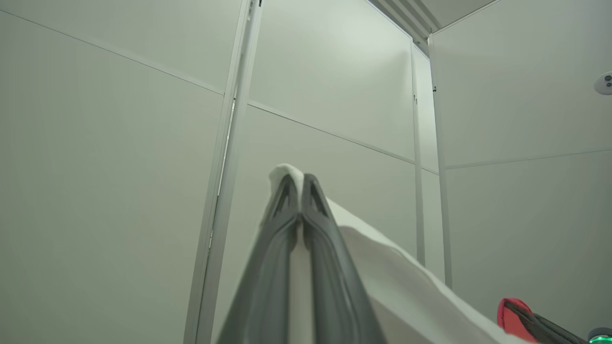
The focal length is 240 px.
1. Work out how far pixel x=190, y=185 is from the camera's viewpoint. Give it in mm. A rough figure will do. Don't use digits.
five hundred twenty-nine millimetres
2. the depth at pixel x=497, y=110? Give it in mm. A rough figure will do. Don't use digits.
eight hundred nineteen millimetres
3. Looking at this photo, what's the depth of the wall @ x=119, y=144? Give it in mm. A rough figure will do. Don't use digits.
four hundred sixty-seven millimetres
